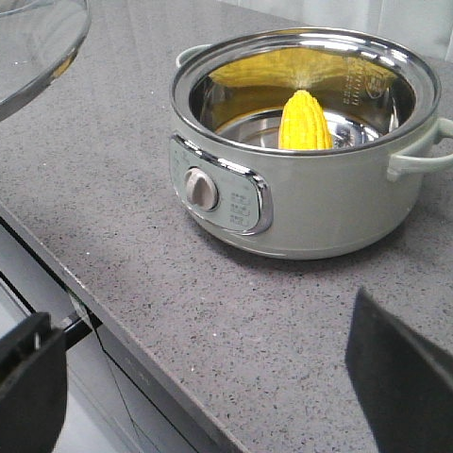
**Question:** Taking min over x of the image's centre point and the corn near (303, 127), which would be picked, the object or the centre? Return JSON.
**Answer:** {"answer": "the centre"}

**Question:** Dragging the corn to the right in the image: away from the centre or toward the centre? Return JSON.
**Answer:** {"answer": "away from the centre"}

